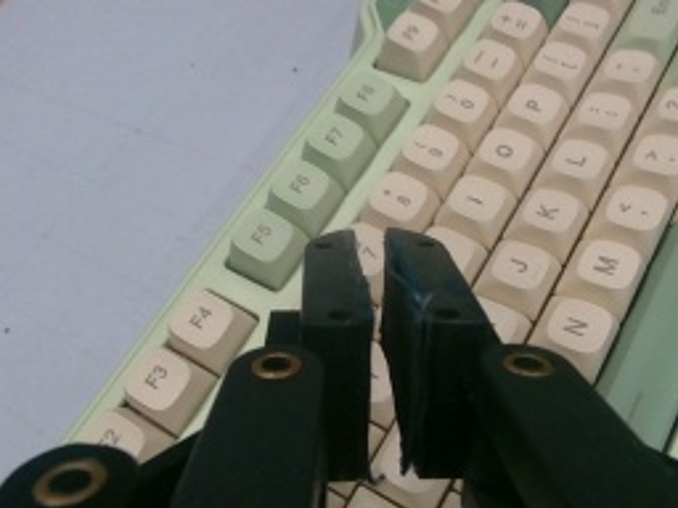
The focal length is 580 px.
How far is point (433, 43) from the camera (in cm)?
18.2
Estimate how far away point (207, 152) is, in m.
0.234
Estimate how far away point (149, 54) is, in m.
0.272
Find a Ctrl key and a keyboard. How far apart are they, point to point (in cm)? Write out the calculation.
Ctrl key: pixel (168, 384), depth ≈ 14.4 cm
Keyboard: pixel (597, 138), depth ≈ 16.1 cm
Difference across the image ≈ 13.3 cm
Depth difference = 16.1 - 14.4 = 1.7 cm
Total distance = √(difference across the image² + depth difference²) = √(13.3² + 1.7²) = 13.4 cm
